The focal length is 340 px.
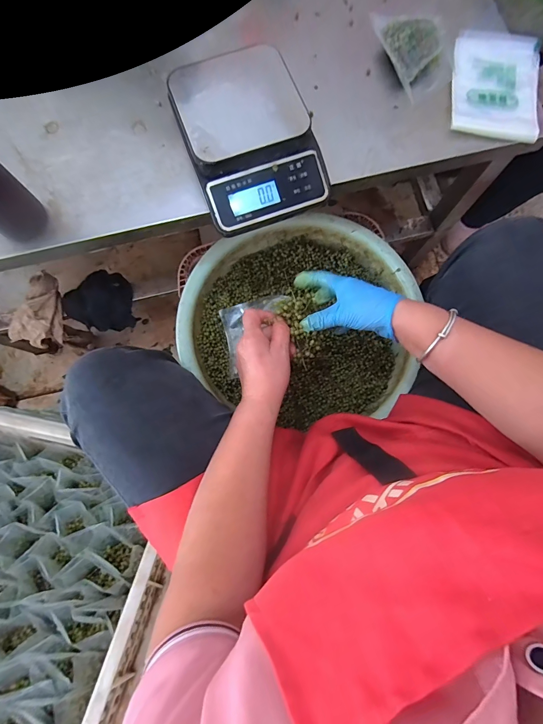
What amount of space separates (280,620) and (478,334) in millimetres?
307

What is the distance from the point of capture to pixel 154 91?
0.480m

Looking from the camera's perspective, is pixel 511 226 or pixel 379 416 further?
pixel 379 416

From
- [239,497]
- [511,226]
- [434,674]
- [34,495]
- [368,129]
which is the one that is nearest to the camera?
[434,674]

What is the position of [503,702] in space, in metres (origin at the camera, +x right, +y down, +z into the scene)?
(0.091, 0.134, 0.134)

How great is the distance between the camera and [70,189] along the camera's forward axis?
0.454 meters

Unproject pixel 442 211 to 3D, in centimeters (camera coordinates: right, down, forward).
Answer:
(33.0, -29.1, 65.7)

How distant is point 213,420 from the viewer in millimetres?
401

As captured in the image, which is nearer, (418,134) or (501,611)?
(501,611)

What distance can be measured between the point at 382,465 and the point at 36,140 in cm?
61.3

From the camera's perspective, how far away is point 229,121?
0.410m

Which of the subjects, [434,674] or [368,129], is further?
[368,129]

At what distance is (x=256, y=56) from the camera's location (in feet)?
1.394

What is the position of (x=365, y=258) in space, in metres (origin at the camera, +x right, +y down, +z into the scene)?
(0.161, -0.179, 0.587)

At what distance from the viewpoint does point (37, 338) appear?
0.666 meters

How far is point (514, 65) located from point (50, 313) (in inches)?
32.71

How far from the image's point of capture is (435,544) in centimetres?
18.9

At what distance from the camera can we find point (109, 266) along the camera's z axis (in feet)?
3.028

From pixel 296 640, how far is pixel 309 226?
0.544 meters

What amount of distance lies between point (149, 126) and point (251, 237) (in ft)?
0.663

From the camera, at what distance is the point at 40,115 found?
0.476 meters

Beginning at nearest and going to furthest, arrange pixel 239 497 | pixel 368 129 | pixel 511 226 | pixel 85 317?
1. pixel 239 497
2. pixel 511 226
3. pixel 368 129
4. pixel 85 317

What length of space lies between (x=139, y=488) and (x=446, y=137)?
580 mm
